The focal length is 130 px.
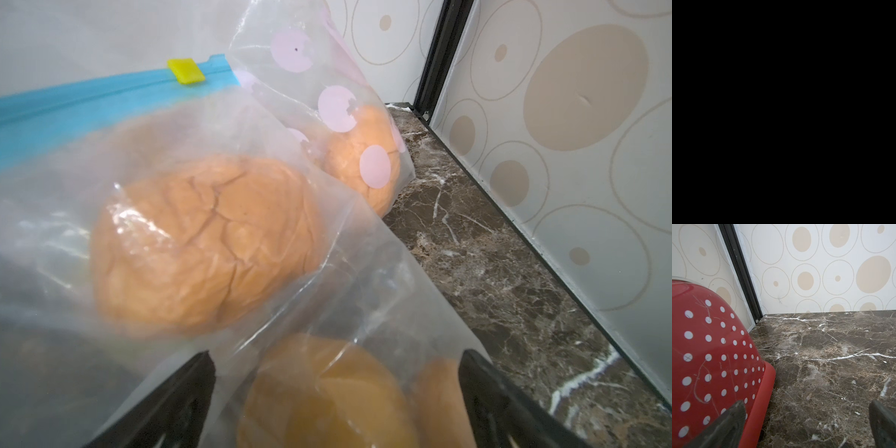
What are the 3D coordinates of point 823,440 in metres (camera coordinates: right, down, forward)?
(0.052, 0.129, 0.158)

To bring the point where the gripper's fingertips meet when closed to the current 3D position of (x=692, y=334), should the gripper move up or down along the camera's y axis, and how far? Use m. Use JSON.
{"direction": "up", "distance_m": 0.052}

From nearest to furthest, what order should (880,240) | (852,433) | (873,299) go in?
(852,433) < (880,240) < (873,299)

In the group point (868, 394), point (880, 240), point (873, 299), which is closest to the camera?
point (868, 394)

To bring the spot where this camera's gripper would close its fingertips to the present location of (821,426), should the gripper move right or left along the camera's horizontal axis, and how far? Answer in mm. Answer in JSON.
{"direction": "right", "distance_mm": 36}

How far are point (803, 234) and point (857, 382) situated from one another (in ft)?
1.324

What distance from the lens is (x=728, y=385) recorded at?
147 millimetres

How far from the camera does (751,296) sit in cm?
50.5

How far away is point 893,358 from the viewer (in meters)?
0.219

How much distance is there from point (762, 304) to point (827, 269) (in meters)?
0.284

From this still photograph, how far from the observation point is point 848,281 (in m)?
0.395

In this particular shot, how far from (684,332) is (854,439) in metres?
0.214

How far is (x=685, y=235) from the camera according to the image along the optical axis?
32.7cm

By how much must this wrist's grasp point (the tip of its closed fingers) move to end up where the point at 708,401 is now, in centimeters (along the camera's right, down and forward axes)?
(-8.3, 0.4, 3.2)

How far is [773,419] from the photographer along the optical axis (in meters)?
0.199

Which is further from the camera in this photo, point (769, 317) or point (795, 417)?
point (769, 317)

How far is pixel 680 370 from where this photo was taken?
110 mm

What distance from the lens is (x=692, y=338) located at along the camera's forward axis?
0.397ft

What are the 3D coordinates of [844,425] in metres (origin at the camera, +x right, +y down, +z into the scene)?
(0.085, 0.117, 0.163)

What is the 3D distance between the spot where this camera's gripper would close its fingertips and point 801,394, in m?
0.132

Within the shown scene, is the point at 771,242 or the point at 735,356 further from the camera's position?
the point at 771,242

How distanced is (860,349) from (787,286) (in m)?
0.330

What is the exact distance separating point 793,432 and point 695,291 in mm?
195

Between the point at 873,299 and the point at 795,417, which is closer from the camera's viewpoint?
the point at 795,417

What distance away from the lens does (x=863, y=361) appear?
234mm

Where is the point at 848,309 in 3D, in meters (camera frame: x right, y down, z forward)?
(0.245, -0.095, 0.438)

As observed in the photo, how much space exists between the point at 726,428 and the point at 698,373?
0.192 feet
